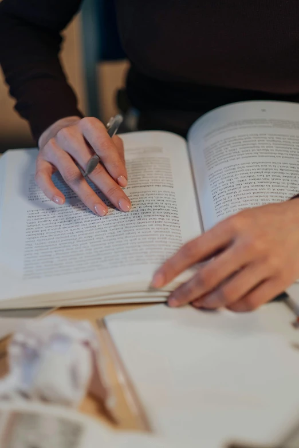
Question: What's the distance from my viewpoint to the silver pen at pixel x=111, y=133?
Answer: About 78.1 cm from the camera.

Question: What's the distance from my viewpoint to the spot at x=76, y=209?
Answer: About 73.5 cm from the camera.

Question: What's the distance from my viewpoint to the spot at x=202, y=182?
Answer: About 77.4 cm from the camera.

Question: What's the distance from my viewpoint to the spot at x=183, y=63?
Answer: About 82.6 cm from the camera.

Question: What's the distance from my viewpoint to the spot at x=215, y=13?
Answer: About 77.6 cm from the camera.

